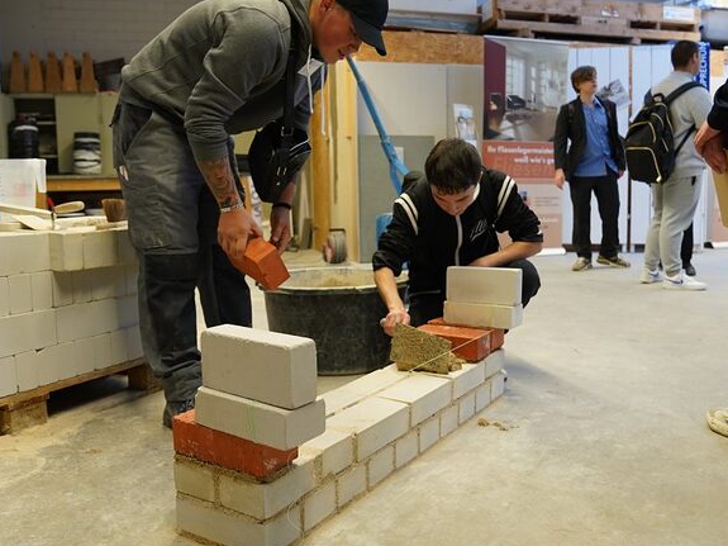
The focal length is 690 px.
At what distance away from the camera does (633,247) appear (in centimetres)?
666

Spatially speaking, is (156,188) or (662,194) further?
(662,194)

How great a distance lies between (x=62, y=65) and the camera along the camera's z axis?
7168mm

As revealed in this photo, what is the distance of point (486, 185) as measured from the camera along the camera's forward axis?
2.46 metres

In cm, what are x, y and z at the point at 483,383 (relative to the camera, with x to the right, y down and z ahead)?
(38, 35, 220)

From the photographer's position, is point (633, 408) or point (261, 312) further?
point (261, 312)

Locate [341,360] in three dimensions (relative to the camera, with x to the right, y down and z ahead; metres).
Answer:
(-0.09, 0.34, 2.65)

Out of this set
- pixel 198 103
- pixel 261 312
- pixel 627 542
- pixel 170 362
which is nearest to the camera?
pixel 627 542

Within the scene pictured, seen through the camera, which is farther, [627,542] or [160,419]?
[160,419]

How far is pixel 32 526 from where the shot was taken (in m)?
1.51

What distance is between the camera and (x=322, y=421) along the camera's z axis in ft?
4.42

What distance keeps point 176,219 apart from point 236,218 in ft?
0.75

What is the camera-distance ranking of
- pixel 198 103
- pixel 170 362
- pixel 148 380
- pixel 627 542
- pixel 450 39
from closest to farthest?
1. pixel 627 542
2. pixel 198 103
3. pixel 170 362
4. pixel 148 380
5. pixel 450 39

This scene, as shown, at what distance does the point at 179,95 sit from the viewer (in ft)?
6.35

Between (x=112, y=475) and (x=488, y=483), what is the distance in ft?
3.12

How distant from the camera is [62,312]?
85.4 inches

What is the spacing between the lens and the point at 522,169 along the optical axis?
21.0 ft

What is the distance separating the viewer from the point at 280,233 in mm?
2193

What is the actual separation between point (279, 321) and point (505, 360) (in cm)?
94

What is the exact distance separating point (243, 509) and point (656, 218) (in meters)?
3.94

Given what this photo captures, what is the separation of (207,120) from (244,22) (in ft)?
0.87

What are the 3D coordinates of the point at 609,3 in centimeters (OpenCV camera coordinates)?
(237, -260, 655)

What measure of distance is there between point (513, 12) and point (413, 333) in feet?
16.9
